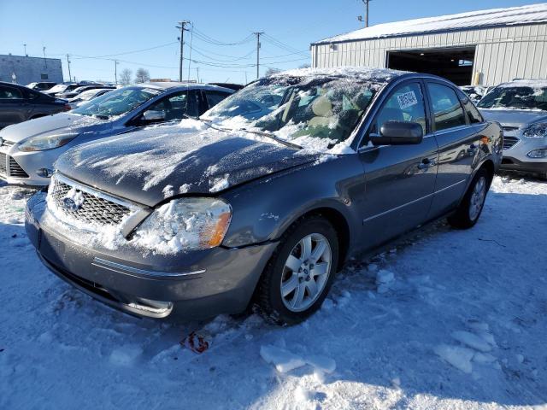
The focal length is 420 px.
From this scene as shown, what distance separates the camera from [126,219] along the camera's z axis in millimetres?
2135

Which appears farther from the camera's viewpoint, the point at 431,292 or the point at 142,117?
the point at 142,117

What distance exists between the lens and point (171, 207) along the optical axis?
2.09 m

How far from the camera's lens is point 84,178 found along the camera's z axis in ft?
7.97

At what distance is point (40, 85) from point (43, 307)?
3856 centimetres

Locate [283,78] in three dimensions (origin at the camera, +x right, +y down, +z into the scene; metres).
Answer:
(0.09, -1.14, 3.74)

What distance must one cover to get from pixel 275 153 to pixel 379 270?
1.46 meters

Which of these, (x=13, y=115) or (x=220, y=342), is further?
(x=13, y=115)

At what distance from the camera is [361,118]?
2.94 m

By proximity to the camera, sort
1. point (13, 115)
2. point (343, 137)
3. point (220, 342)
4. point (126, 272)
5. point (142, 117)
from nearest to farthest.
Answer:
point (126, 272) → point (220, 342) → point (343, 137) → point (142, 117) → point (13, 115)

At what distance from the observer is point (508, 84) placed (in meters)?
8.70

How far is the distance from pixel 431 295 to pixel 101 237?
2278 mm

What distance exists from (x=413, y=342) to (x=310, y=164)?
123 centimetres

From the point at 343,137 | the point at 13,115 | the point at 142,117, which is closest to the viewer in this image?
the point at 343,137

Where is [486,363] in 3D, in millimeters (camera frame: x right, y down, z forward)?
(1185, 881, 2307)

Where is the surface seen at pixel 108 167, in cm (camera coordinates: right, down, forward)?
(-97, -22, 243)

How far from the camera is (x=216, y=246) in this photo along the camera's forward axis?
6.70 ft

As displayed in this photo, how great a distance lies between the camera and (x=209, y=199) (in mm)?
2113

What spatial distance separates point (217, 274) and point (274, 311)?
0.52 metres

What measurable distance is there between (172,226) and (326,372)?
43.4 inches

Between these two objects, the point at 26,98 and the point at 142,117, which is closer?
the point at 142,117

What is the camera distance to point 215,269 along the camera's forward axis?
205 centimetres

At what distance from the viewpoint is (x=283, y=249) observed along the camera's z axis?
230 centimetres
